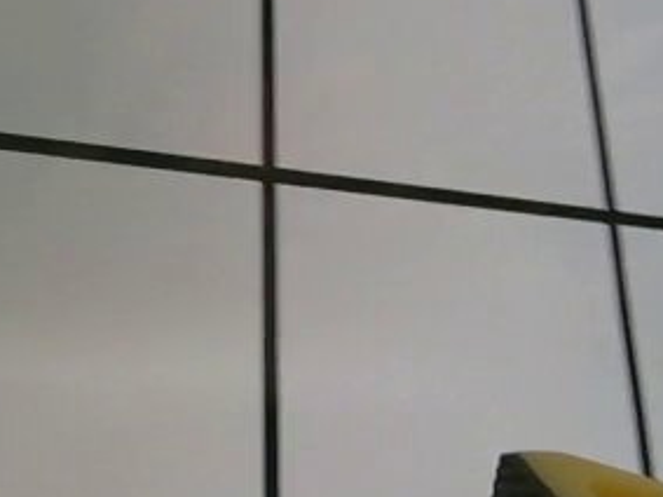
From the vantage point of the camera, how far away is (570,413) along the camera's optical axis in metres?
0.239

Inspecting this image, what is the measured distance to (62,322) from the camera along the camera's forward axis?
189 mm

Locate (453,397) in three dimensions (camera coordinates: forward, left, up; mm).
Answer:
(225, -28, -34)

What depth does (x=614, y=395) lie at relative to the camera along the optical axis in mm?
246

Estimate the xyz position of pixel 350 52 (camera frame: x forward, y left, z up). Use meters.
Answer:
(0.237, -0.005, 0.050)

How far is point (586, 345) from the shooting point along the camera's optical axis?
246mm

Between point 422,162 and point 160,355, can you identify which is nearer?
point 160,355

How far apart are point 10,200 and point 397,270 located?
92mm

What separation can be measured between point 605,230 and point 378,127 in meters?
0.070

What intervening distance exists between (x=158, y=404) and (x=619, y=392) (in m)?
0.120

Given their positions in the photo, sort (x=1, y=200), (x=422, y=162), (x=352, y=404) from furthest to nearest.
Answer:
(x=422, y=162) → (x=352, y=404) → (x=1, y=200)

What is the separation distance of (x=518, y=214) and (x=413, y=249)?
34 mm

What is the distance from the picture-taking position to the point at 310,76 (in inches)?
9.05

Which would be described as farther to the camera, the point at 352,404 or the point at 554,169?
the point at 554,169

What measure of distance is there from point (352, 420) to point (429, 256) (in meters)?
0.045

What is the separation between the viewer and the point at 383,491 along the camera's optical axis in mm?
212

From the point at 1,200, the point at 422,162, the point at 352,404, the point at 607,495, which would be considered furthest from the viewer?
the point at 422,162

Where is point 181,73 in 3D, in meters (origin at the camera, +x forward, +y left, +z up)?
(0.214, 0.035, 0.041)

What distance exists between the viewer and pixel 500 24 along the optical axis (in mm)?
261

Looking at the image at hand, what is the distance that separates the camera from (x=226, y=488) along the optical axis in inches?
7.73

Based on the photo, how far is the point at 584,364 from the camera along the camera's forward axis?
0.244 meters

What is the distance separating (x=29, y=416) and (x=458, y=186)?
0.120 meters
